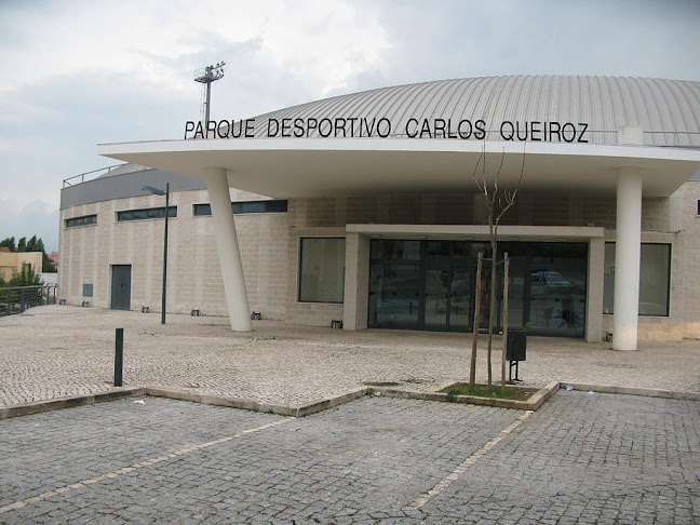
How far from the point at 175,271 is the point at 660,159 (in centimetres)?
2046

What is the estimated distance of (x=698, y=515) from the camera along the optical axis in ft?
17.0

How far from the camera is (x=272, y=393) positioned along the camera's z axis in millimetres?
9852

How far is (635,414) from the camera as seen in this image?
364 inches

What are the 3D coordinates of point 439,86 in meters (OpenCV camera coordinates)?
(3.45, -6.79, 27.22)

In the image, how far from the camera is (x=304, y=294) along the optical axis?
2513 cm

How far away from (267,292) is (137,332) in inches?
300

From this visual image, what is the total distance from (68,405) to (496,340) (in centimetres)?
1328

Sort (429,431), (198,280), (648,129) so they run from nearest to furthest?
(429,431), (648,129), (198,280)

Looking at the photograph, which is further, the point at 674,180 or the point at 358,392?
the point at 674,180

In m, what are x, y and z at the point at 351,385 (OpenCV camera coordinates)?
(0.02, 1.89, 10.84)

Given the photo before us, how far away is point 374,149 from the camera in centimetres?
1675

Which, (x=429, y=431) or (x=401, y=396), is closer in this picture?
(x=429, y=431)

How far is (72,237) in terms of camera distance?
38074 millimetres

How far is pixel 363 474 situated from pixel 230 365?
23.6 ft

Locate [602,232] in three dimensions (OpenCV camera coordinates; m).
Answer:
(7.21, -0.85, 20.10)

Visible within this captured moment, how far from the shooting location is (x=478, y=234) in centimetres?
2129

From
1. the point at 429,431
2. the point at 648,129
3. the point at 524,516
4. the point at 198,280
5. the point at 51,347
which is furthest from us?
the point at 198,280

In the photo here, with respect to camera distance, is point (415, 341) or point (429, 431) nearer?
point (429, 431)

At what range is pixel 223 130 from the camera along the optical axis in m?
29.3

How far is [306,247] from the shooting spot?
25282mm

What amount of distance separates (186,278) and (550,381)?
69.2 ft

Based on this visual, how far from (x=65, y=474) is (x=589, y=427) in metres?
5.75
